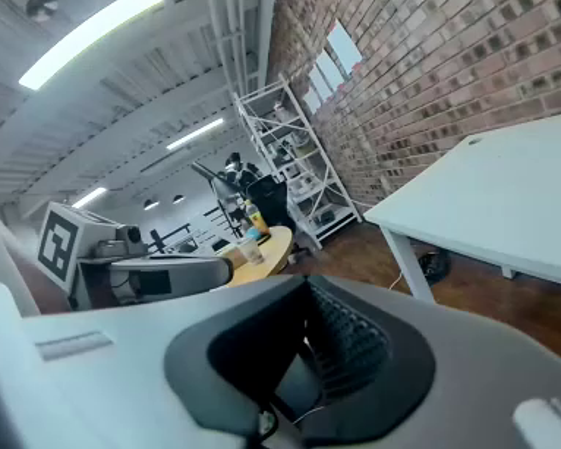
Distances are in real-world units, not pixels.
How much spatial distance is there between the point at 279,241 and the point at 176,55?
2954 mm

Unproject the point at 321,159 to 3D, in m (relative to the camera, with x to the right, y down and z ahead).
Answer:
(0.508, -0.802, 2.624)

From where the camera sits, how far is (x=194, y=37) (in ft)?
6.813

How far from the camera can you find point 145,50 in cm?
160.2

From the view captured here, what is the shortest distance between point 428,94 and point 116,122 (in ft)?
14.329

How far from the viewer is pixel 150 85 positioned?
2679mm

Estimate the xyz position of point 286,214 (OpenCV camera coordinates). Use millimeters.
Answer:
(62, -100, 2400)

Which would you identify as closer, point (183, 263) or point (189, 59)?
point (183, 263)

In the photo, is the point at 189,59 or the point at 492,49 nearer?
the point at 492,49

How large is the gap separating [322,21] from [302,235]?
102.10 inches

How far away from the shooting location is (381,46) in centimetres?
78.1

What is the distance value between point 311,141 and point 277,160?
0.475 m

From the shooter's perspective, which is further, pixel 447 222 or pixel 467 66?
pixel 467 66

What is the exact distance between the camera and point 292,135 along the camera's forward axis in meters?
2.605

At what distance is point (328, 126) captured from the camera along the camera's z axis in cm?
194.1

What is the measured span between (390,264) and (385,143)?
36.48 inches

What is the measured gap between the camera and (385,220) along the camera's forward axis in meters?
0.564

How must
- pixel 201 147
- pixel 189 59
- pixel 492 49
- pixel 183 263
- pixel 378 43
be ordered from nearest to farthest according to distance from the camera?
pixel 183 263 → pixel 492 49 → pixel 378 43 → pixel 189 59 → pixel 201 147

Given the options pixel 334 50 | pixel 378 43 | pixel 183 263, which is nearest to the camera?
pixel 183 263

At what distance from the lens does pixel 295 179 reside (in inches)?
101.41

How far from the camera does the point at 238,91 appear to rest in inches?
136.49

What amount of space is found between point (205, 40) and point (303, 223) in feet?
9.023

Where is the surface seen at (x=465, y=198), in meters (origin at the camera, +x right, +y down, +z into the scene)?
(0.410, -0.037, 0.396)
